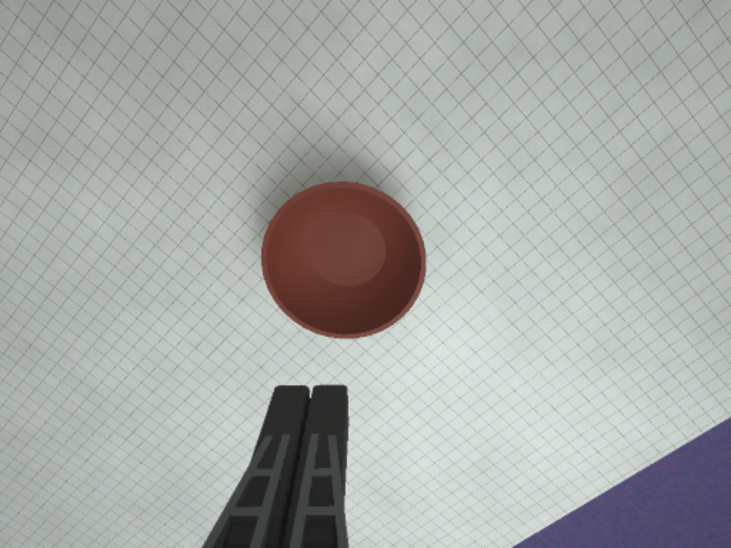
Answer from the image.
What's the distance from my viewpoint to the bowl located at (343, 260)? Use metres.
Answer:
Approximately 0.251 metres.
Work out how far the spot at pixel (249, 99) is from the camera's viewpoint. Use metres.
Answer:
Approximately 0.225 metres.
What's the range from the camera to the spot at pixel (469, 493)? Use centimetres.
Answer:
Approximately 31.6 centimetres.
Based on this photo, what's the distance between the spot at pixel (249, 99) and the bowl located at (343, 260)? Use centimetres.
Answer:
Approximately 10.6 centimetres.
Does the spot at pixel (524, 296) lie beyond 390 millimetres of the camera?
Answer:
Nope.
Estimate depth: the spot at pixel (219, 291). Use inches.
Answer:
Approximately 10.5 inches.
